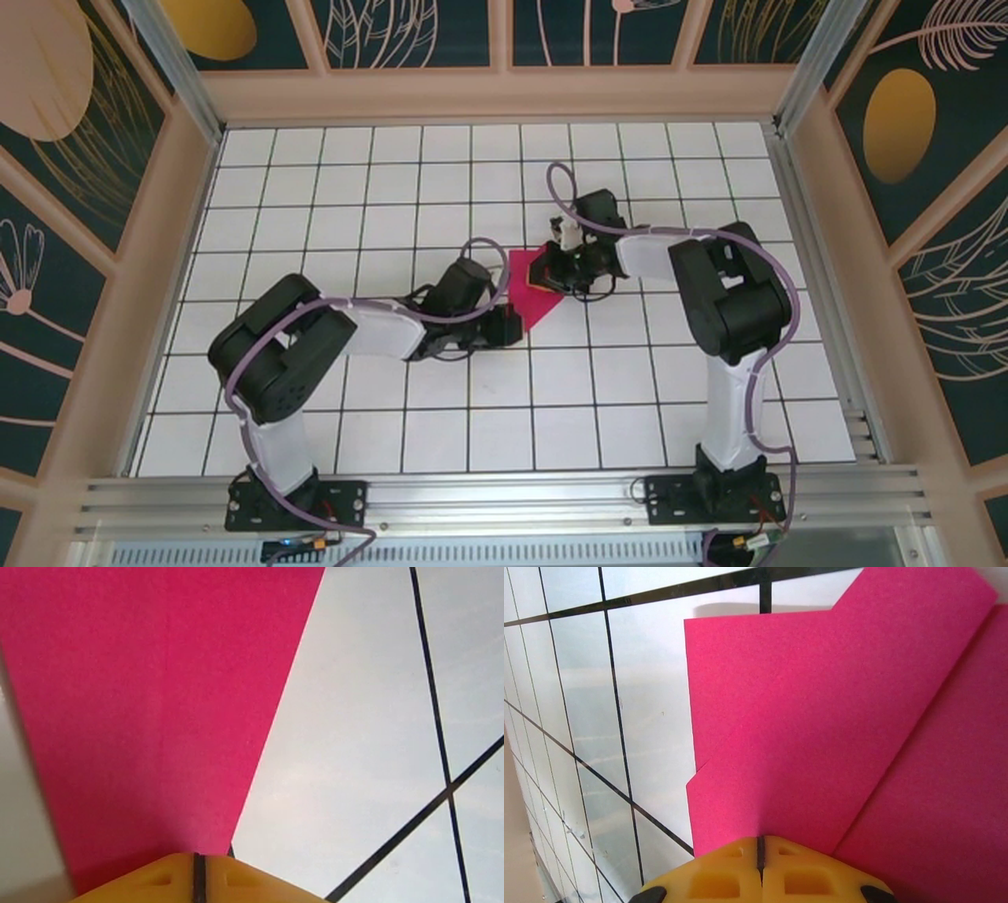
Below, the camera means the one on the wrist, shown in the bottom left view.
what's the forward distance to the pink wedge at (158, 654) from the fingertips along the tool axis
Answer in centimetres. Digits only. 1.9
